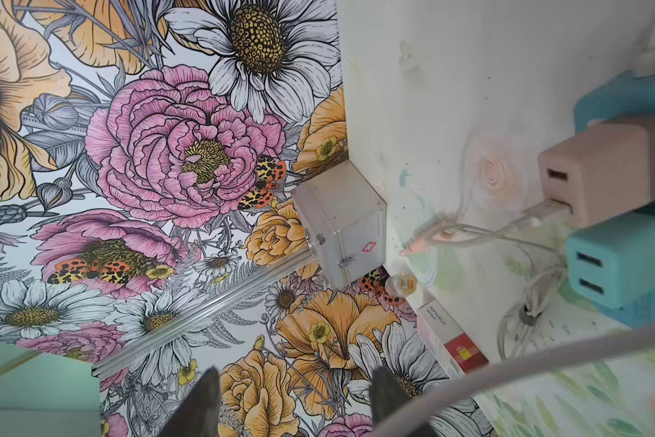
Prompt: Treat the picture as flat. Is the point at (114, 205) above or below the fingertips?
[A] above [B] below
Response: [A] above

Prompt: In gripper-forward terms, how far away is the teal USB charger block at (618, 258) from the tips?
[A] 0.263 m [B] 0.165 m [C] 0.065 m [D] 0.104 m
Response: [C] 0.065 m

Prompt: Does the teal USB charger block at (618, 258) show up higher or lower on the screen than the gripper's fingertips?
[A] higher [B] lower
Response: [A] higher

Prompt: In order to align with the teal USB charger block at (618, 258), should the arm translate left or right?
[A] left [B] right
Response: [B] right

